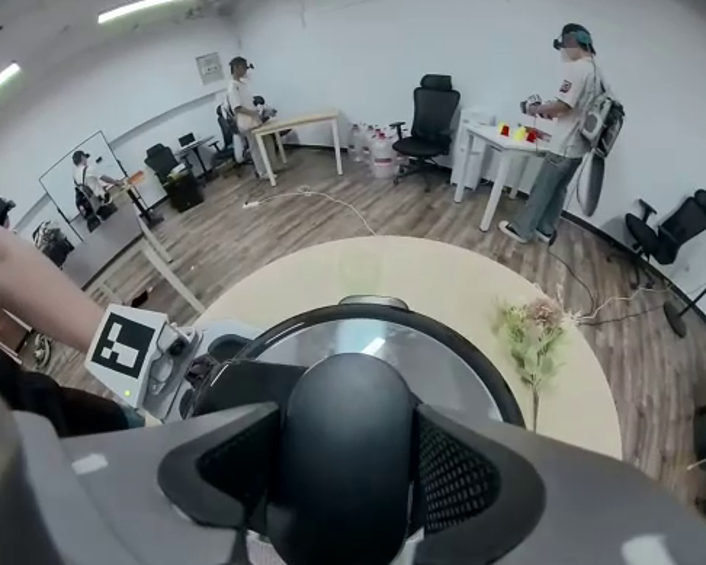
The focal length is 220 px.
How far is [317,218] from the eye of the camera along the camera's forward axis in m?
2.147

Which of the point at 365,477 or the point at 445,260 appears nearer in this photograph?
the point at 365,477

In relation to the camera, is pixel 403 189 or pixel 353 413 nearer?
pixel 353 413

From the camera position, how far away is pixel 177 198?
2701mm

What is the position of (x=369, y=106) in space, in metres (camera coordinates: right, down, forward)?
(0.238, -2.443, 2.643)

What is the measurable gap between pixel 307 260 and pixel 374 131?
2.746m

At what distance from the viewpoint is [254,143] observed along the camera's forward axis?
2626mm

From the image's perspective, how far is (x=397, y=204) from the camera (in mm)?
2199

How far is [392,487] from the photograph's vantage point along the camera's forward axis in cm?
5.9

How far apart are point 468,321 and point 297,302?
373mm

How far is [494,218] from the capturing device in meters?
1.917

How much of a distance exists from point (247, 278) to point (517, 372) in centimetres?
65.6

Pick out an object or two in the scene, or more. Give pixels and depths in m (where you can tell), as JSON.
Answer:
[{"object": "person", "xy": [570, 99]}, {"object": "black lid handle", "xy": [352, 462], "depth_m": 0.058}]

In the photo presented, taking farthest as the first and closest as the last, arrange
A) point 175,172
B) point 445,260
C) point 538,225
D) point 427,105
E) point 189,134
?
point 189,134, point 175,172, point 427,105, point 538,225, point 445,260

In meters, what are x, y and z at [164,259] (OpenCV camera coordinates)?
(-2.090, -0.302, 2.005)

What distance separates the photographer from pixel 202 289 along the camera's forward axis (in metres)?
1.667

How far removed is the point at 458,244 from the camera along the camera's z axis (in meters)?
1.701

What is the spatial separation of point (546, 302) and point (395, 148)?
7.743 ft
